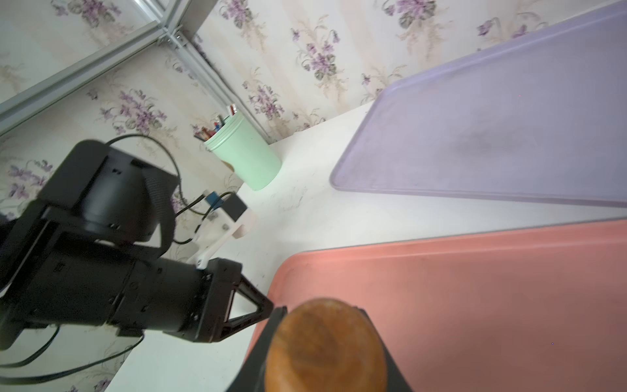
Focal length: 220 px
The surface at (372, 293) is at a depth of 21.8 centimeters.
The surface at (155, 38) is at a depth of 54.9 centimeters.
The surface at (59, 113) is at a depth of 43.6 centimeters.
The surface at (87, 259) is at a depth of 15.7 centimeters.
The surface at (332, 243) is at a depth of 29.2 centimeters.
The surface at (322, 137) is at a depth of 51.9 centimeters.
